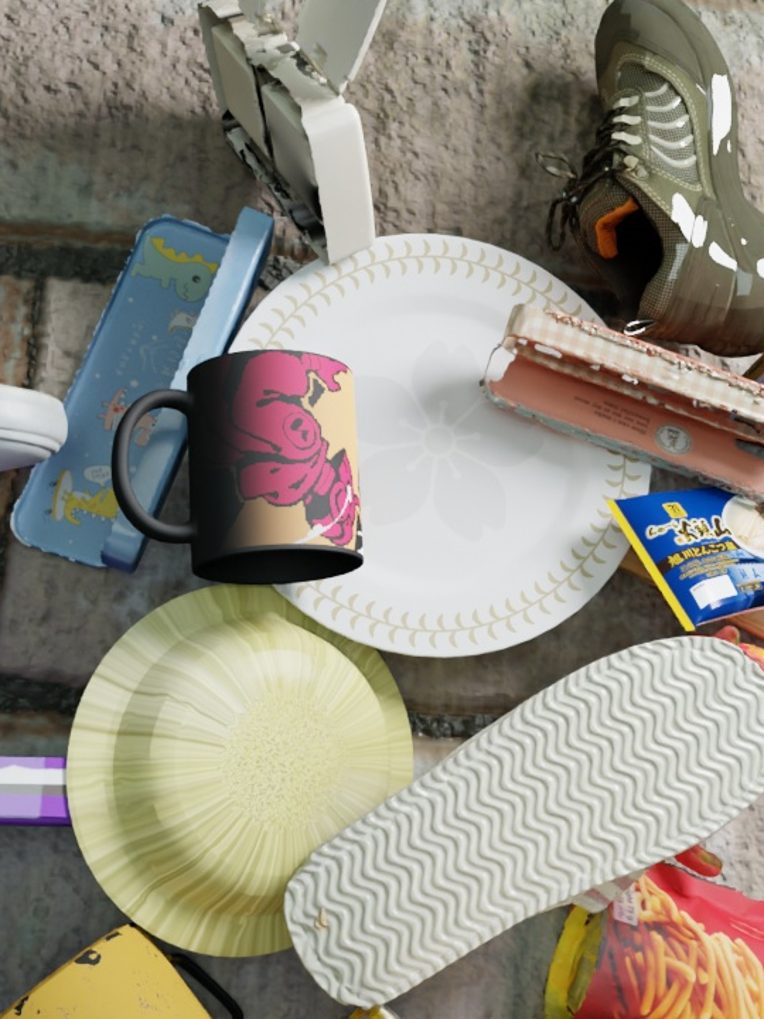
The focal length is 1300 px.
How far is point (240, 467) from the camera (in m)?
0.591
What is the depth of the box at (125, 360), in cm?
69.7
